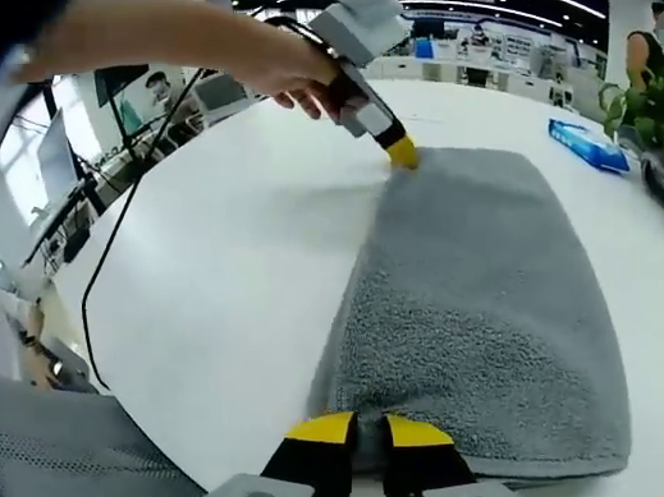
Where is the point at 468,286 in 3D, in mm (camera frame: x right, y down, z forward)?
(79, 21, 142)

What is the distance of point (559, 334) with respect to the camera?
106 millimetres

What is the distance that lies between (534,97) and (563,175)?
95.94 inches

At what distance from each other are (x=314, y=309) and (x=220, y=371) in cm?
7.7

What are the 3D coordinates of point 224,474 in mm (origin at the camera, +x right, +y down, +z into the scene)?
(-67, 122, 103)

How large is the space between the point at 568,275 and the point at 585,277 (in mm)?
18

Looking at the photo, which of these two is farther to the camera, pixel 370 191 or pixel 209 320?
pixel 370 191

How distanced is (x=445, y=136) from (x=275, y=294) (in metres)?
0.36

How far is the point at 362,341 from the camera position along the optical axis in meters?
0.12

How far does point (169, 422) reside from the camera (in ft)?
0.43

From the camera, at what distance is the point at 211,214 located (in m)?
0.31

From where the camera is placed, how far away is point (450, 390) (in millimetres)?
99

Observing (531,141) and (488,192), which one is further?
(531,141)

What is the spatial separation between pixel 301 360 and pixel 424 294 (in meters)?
0.08

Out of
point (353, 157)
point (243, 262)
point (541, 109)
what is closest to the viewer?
point (243, 262)

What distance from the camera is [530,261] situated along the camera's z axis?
0.15m

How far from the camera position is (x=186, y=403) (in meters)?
0.14

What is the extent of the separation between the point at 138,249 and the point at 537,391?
43.5 cm

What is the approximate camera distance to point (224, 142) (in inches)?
22.71

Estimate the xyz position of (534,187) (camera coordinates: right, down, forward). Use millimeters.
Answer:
(200, -72, 214)

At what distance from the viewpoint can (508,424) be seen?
0.08 meters

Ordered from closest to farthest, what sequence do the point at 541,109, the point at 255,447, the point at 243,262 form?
the point at 255,447 < the point at 243,262 < the point at 541,109

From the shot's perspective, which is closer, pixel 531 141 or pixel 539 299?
pixel 539 299
